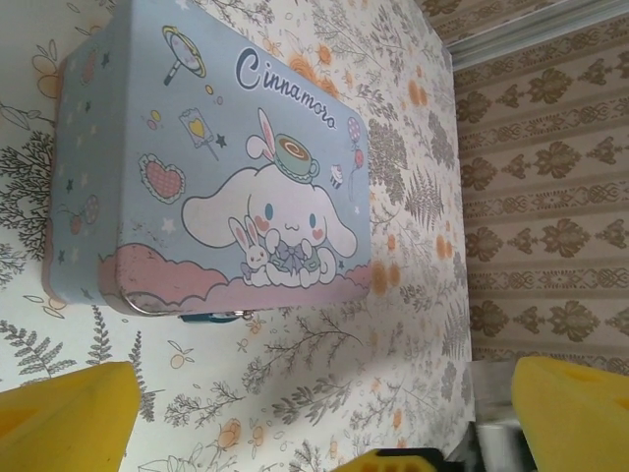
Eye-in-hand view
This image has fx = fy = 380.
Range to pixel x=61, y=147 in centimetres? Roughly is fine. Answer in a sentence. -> It's roughly 17 cm from the lens.
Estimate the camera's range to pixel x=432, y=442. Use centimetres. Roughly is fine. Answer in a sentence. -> Pixel x=432, y=442 sits about 51 cm away.
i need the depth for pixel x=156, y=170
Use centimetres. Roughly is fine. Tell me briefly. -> Around 14 cm.
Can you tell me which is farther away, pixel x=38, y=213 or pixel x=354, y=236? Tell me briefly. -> Probably pixel x=354, y=236.
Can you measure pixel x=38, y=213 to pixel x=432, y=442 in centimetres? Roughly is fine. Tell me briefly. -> Straight line: 53 cm.
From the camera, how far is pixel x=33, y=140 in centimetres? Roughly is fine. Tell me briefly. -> Roughly 17 cm from the viewpoint.
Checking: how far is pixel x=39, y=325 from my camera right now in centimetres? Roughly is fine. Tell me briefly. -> Somewhere near 17 cm.
